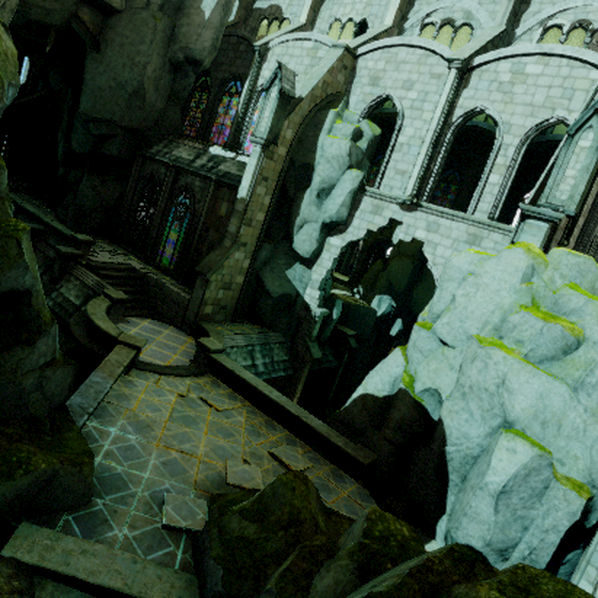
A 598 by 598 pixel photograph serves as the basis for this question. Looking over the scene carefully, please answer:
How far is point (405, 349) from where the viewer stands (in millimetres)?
16527

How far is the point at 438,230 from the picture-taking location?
21.0 meters

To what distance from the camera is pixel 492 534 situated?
39.7ft

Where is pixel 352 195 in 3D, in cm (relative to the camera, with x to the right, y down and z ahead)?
(247, -504, 2241)

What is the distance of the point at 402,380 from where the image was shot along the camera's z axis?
1584cm

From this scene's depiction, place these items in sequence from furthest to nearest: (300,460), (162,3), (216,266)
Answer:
(162,3), (216,266), (300,460)

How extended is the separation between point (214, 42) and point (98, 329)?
1865 cm

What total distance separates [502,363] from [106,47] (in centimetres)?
2379

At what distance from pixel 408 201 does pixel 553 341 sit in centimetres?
1029

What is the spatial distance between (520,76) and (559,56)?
4.65ft

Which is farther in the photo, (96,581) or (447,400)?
(447,400)

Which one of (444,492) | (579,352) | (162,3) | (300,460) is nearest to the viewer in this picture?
(579,352)

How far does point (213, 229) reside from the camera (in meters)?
23.1

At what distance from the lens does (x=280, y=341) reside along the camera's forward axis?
2464 cm

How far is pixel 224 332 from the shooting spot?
863 inches

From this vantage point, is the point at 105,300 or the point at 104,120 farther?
the point at 104,120

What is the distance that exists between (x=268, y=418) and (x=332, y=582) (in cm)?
1013

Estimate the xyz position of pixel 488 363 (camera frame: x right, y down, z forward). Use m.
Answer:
(4.78, 1.57, 12.96)

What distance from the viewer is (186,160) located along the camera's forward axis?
24.6 m

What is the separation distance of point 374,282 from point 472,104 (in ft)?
59.5

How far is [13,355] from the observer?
9.16 metres

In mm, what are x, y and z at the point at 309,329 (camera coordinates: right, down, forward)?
(378, 1454, 24337)

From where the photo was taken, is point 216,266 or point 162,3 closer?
point 216,266
